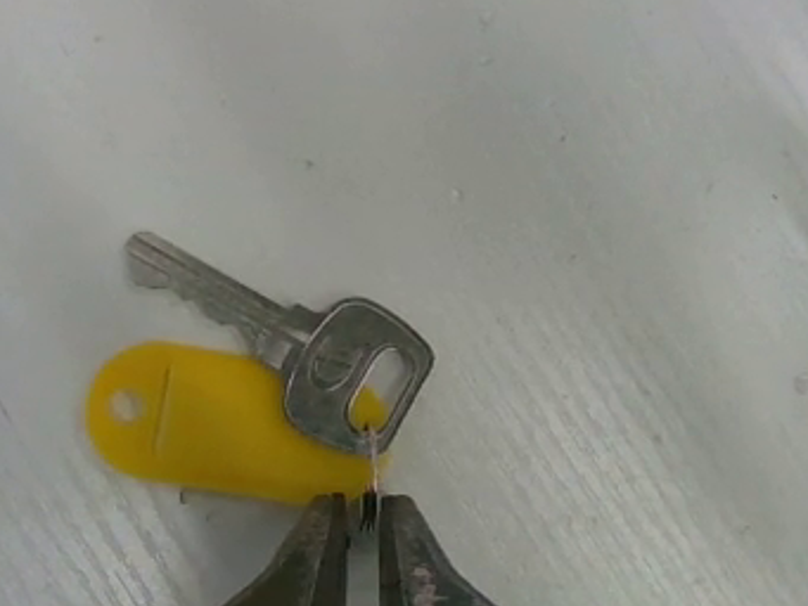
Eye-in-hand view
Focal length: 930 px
- With x set to the yellow tag at <178, 415>'s center column, would img[:, x:] contain the silver key at <325, 351>'s center?
[A] yes
[B] no
- A
- If I flick the yellow tag at <178, 415> sideways toward whichever left-or-right border of the image is farthest, does it go right or left?
[A] left
[B] right
- B
